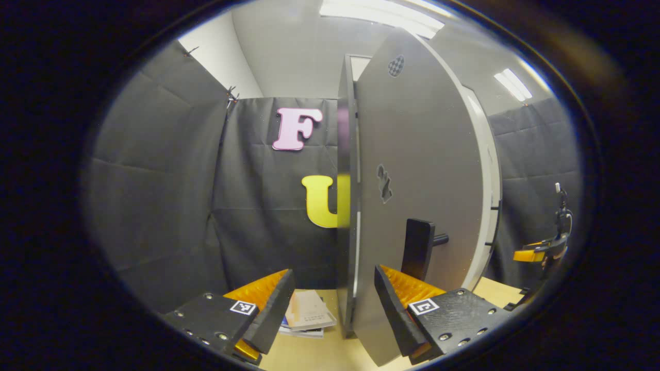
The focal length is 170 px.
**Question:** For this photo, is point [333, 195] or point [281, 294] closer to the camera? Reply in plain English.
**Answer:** Point [281, 294] is the nearer one.

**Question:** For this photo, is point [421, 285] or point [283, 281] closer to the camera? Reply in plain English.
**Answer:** Point [421, 285] is the nearer one.

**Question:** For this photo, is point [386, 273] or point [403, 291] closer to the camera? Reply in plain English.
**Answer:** Point [403, 291] is the nearer one.

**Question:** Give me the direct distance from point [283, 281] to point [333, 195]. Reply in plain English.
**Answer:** About 0.463 m, straight-line.

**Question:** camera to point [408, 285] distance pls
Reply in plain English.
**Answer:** I'd estimate 0.090 m.

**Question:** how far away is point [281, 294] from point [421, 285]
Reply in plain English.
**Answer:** Close to 0.102 m.

